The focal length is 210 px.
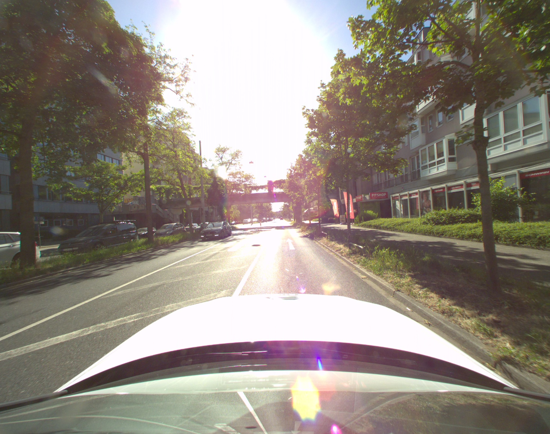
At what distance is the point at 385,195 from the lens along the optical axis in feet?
75.4

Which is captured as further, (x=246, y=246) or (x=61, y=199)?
(x=61, y=199)

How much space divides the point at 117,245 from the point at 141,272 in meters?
9.10

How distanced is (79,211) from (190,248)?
35830 mm

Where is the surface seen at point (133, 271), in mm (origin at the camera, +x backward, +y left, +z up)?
(-6768, 4783, -1804)

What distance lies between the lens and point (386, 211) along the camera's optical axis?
31750mm

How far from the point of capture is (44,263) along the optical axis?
25.7 feet

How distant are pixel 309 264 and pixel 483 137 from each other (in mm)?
4937

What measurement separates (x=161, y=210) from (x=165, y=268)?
30.8m

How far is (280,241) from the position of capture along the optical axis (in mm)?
12654

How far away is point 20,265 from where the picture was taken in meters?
6.98

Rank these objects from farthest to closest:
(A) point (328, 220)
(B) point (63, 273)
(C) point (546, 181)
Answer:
(A) point (328, 220)
(C) point (546, 181)
(B) point (63, 273)

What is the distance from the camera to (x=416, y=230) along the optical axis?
10915mm

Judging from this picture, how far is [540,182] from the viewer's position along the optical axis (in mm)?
15638

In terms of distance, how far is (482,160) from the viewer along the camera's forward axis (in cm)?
307

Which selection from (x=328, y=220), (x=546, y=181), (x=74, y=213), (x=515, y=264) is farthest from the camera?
(x=74, y=213)

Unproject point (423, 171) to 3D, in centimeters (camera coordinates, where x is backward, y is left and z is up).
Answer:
(-1735, -1223, 365)

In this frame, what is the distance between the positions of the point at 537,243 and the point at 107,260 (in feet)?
50.9

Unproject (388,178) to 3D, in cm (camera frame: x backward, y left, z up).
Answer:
(-2463, -1309, 437)

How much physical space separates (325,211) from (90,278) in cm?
6852

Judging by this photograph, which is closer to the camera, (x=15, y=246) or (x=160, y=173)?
(x=15, y=246)

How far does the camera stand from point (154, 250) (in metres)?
12.3
